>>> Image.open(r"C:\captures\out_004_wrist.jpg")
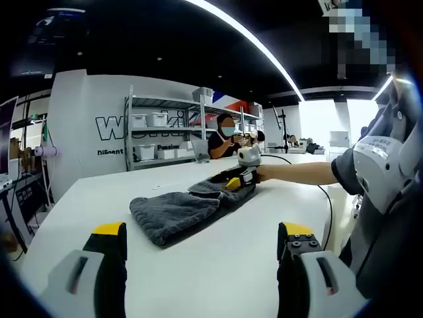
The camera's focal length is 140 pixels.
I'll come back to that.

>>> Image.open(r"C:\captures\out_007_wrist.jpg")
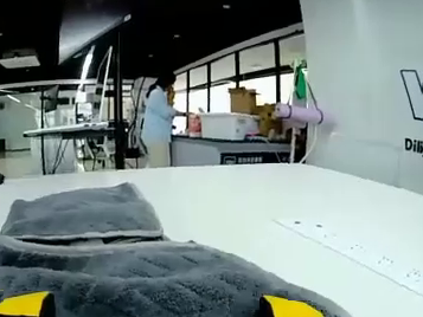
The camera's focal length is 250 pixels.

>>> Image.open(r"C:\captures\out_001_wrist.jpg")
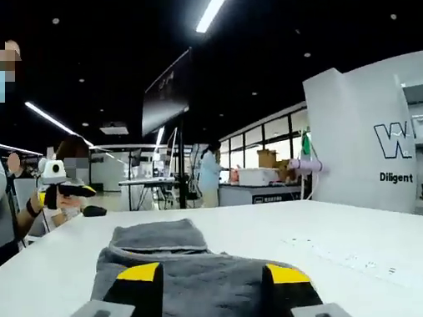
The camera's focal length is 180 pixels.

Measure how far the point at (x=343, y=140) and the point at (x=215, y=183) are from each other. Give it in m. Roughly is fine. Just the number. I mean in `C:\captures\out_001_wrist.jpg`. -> 2.2
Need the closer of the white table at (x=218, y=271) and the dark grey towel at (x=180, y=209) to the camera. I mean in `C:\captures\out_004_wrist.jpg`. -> white table
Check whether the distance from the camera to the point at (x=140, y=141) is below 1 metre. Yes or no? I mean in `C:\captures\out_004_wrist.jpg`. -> no
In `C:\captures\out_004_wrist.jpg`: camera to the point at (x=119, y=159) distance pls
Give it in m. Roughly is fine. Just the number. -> 2.3
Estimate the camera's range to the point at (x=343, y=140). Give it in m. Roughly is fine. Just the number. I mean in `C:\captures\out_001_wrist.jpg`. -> 2.0
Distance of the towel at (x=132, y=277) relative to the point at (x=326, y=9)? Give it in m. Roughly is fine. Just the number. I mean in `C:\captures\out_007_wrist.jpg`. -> 3.1
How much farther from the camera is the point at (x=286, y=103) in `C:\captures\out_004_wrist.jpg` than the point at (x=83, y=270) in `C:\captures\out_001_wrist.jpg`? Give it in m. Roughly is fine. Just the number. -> 5.0
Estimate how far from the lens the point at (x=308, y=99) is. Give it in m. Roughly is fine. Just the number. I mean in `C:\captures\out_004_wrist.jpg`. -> 4.5
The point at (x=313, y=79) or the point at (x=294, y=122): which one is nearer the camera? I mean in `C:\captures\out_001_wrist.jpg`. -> point at (x=313, y=79)
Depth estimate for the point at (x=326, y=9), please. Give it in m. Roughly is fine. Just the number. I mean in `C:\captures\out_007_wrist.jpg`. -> 2.2
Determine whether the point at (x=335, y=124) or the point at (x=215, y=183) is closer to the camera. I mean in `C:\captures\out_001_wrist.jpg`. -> point at (x=335, y=124)
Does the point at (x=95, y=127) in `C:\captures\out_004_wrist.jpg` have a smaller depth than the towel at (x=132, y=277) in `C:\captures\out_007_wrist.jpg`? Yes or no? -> no
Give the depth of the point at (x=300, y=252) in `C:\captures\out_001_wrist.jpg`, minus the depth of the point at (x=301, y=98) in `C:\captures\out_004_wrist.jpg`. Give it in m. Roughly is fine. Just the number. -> -3.8
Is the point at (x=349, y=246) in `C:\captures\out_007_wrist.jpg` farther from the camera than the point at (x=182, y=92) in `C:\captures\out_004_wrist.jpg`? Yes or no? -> no
